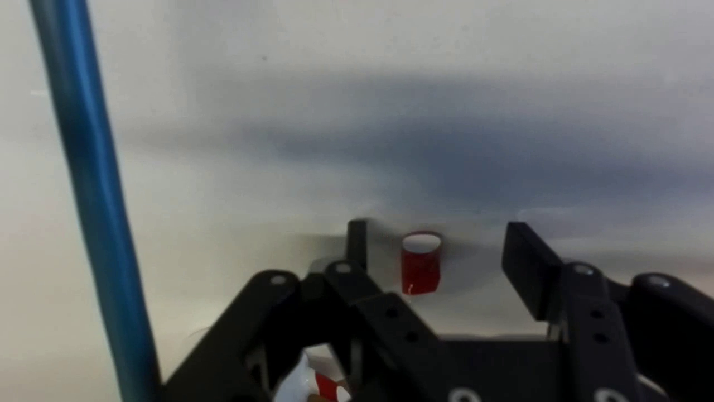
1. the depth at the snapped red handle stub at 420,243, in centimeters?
17.8 cm.
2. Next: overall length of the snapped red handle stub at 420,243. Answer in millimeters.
28 mm.
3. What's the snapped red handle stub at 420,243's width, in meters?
0.017 m.
